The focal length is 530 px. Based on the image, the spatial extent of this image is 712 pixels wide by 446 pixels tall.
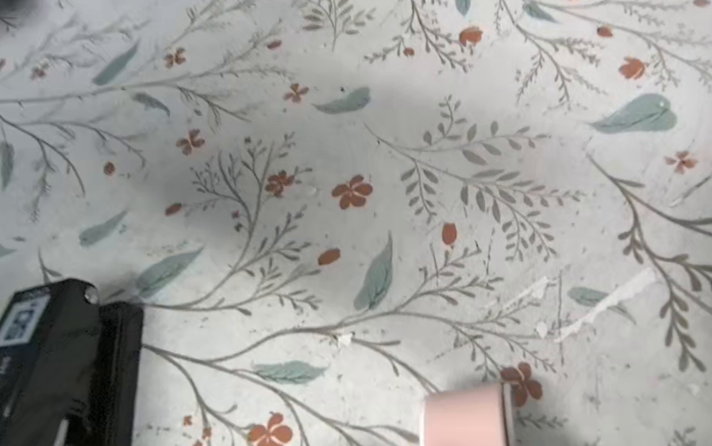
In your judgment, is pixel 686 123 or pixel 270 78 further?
pixel 270 78

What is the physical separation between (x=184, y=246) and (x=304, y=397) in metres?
0.091

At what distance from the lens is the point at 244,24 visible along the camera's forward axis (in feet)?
1.040

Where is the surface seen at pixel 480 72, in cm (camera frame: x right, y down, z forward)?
(5.8, -6.4, 24.3)

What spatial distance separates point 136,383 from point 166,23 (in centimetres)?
20.2

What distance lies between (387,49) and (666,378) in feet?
0.626

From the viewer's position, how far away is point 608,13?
0.773 feet

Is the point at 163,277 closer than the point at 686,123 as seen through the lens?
No

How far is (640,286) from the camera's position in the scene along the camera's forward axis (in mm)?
169

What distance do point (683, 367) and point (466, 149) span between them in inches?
4.62

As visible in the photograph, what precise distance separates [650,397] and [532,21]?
17.2 centimetres

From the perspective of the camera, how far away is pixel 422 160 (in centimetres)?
22.9

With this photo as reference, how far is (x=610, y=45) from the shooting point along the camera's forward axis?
0.226 m

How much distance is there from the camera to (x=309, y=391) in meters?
0.195

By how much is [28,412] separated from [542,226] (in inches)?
6.79

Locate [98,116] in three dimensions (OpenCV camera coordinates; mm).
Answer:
(-127, -50, 316)

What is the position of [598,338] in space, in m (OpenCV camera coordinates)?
(0.081, 0.036, 0.165)

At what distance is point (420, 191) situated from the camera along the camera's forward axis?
0.221 metres

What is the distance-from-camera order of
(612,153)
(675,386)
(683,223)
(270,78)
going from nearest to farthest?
1. (675,386)
2. (683,223)
3. (612,153)
4. (270,78)

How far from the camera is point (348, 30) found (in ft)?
0.945

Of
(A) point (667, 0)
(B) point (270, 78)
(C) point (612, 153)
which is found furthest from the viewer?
(B) point (270, 78)

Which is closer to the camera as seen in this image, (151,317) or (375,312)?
(375,312)

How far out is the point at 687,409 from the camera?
144mm
